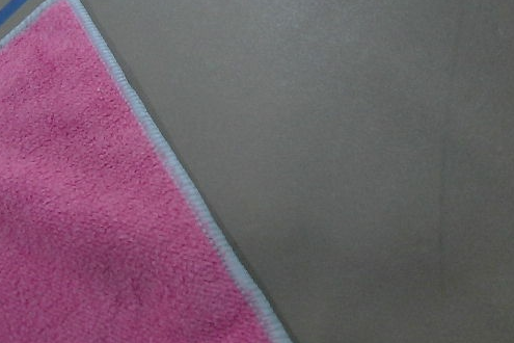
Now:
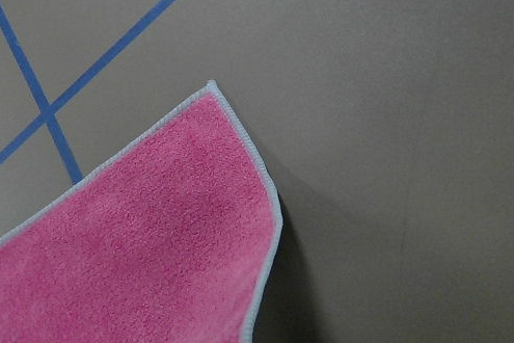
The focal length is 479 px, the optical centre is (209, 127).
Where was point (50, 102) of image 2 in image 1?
out of view
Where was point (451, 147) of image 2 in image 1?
[501, 87]
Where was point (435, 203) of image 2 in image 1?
[485, 169]
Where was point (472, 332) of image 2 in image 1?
out of view
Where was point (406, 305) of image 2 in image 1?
[451, 328]
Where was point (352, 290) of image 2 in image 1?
[364, 308]
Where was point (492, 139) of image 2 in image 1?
out of view
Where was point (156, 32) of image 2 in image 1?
out of view
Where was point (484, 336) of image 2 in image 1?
out of view
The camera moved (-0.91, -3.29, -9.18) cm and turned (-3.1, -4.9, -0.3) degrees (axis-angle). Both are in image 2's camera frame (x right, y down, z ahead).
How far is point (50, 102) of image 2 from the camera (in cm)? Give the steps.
Same point in image 1: out of view, so can't triangulate
Depth ≈ 39.3 cm
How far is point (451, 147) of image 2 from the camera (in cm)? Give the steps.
Same point in image 1: (501, 87)
Lens distortion: small
Corrected for the turn = (501, 87) rotated by (3.1, 4.9, 0.3) degrees = (563, 59)
Shift in x = 563 − 451 = 112 px
Pixels from centre = 563 − 209 = 354 px
Depth = (focal length × move right − pixels from centre × move ahead) ÷ shift = (479 × (-0.91) − 354 × (-9.18)) ÷ 112 = (-435.89 − (-3249.72)) ÷ 112 = 2813.83 ÷ 112 = 25.1 cm
